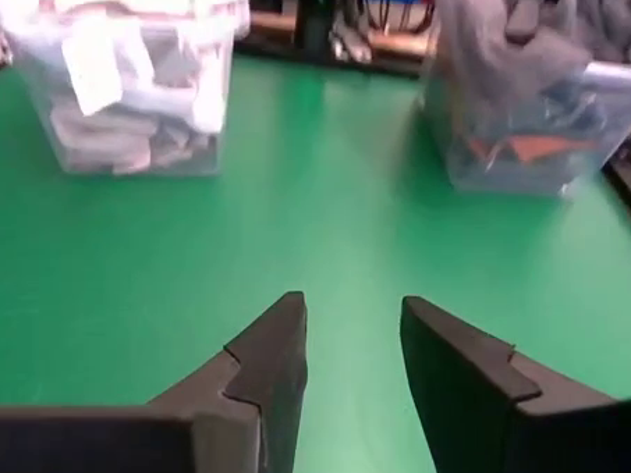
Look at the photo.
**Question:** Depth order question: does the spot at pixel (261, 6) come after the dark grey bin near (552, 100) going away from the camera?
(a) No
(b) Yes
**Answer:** (b) Yes

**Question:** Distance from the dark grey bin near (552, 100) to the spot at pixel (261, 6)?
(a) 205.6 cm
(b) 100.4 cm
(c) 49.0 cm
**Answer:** (c) 49.0 cm

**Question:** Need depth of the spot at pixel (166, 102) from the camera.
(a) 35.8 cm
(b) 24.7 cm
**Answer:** (a) 35.8 cm

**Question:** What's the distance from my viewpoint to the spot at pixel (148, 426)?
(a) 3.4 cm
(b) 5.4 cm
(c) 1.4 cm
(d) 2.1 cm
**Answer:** (a) 3.4 cm

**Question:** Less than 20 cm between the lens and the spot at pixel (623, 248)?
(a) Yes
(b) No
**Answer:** (b) No

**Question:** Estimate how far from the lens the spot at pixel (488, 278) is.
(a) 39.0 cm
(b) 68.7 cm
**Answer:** (a) 39.0 cm

